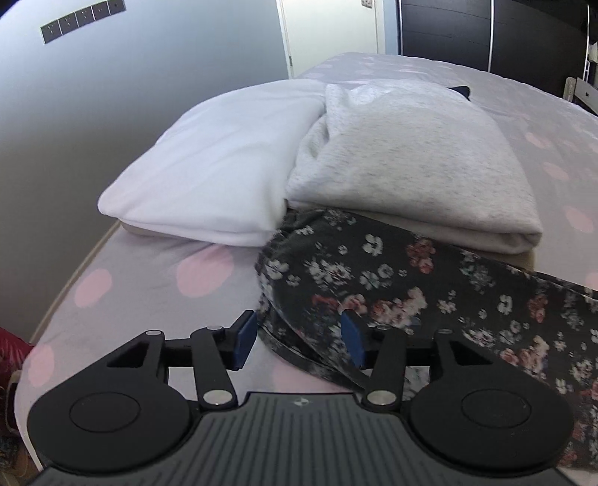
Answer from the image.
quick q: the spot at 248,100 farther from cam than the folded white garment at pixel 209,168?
Yes
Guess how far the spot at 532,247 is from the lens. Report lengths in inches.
7.9 inches, roughly.
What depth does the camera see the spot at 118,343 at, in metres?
0.254 metres from the camera.
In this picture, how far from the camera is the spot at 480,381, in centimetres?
5.6 centimetres from the camera.
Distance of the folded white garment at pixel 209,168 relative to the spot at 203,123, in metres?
Somewhere around 0.115 metres.
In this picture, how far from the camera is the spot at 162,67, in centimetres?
Maybe 108.7 centimetres.
